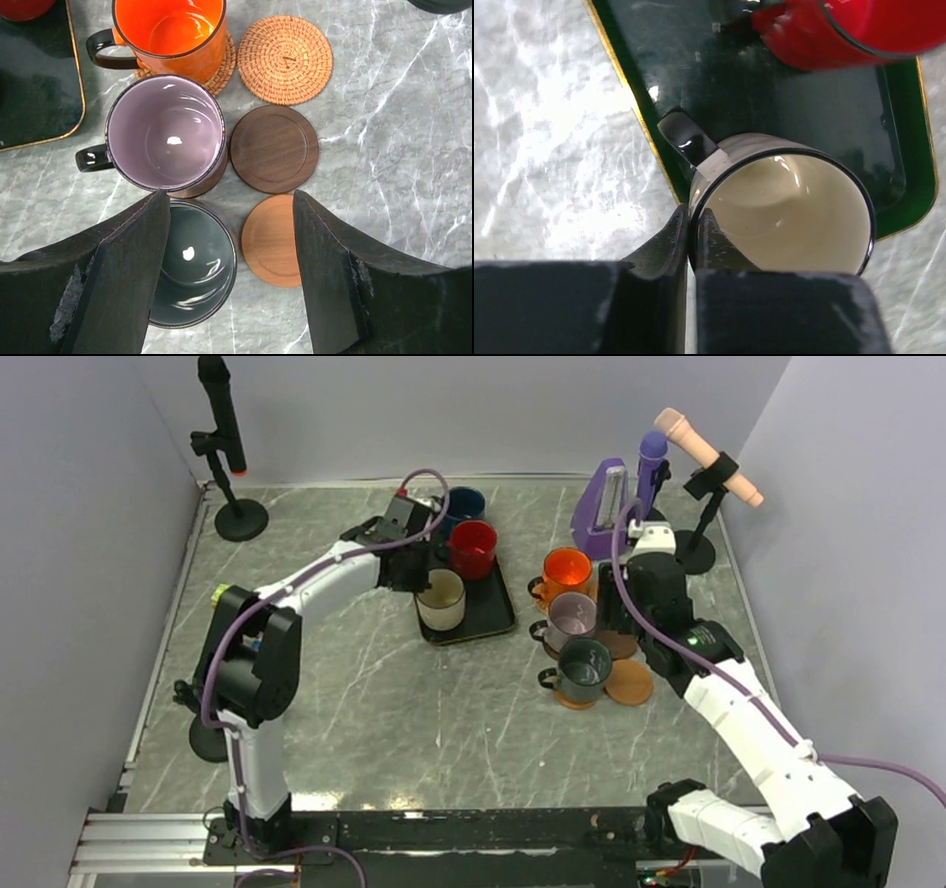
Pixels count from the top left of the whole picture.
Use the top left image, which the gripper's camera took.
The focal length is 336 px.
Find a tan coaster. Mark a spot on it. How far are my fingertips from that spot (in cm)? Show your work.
Where the fingertips would meet: at (230, 198), depth: about 14.9 cm
Tan coaster: at (271, 238), depth: about 32.7 cm
Ahead = object depth - fingertip depth = 32.7 - 14.9 = 17.8 cm
Right of the fingertips: about 3.4 cm
Down from the fingertips: about 6.2 cm
Straight-line distance = sqrt(ahead^2 + right^2 + down^2) = sqrt(17.8^2 + 3.4^2 + 6.2^2) = 19.2 cm
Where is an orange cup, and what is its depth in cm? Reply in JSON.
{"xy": [171, 15], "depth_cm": 33.4}
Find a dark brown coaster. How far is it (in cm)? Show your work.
Position in the image: (274, 148)
Edges: (230, 149), (319, 149)
Span in pixels = 319 - 230 = 89 px
Physical span: about 9.0 cm
Depth = focal length * physical span / span in pixels = 336 * 9.0 / 89 = 34.0 cm
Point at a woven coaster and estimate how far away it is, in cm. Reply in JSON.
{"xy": [285, 59], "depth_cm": 34.7}
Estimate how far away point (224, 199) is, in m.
0.337
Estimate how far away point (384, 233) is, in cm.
33.6
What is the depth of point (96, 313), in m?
0.078
